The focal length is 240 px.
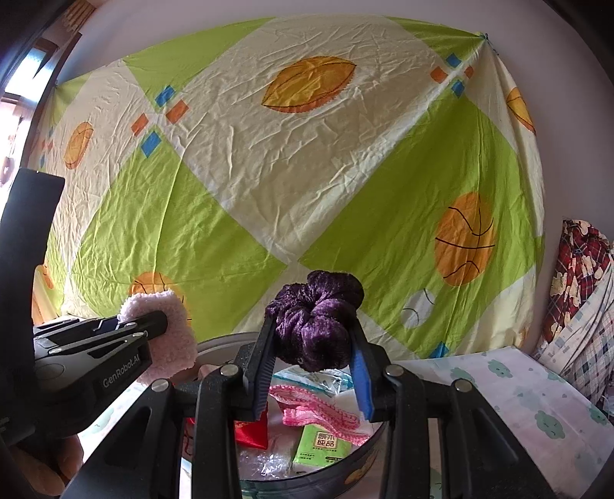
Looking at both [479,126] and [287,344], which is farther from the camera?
[479,126]

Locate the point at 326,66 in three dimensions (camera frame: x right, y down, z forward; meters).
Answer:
(0.027, -0.324, 0.285)

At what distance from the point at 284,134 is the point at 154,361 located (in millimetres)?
321

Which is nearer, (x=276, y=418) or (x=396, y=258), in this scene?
(x=276, y=418)

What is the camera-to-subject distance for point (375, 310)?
37.6 centimetres

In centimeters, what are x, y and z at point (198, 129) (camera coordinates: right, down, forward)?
(-17.8, -21.7, 30.3)

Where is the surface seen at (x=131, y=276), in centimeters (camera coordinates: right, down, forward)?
(-32.9, 2.3, 34.3)

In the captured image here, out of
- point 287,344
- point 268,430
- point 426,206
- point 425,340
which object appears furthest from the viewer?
point 425,340

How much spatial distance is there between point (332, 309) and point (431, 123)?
0.36 metres

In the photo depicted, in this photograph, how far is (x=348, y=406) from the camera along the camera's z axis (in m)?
0.20

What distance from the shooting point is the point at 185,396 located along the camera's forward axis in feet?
0.21

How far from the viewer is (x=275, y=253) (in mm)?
340

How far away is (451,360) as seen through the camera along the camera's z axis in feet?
1.16

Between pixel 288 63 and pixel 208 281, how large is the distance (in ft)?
1.26

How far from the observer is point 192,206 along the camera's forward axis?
12.68 inches

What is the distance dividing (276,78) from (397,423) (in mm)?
425

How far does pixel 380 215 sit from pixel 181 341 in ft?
1.01

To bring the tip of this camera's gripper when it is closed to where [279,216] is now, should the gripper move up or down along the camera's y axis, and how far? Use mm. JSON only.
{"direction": "up", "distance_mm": 105}

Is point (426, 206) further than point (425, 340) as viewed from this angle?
No

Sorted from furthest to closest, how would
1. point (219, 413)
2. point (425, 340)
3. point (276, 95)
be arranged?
1. point (425, 340)
2. point (276, 95)
3. point (219, 413)

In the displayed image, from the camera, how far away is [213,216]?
32.3 centimetres

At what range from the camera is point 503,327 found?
1.131 feet

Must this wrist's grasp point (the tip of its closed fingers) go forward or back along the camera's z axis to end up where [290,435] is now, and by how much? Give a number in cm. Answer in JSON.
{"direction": "forward", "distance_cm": 6.2}

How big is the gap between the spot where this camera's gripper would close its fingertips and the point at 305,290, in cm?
2.2

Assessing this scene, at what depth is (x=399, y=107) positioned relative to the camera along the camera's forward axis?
0.30 meters

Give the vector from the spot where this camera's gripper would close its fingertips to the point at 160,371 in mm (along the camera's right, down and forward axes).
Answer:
(-115, 46, 12)

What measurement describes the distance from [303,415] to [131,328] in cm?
15.6
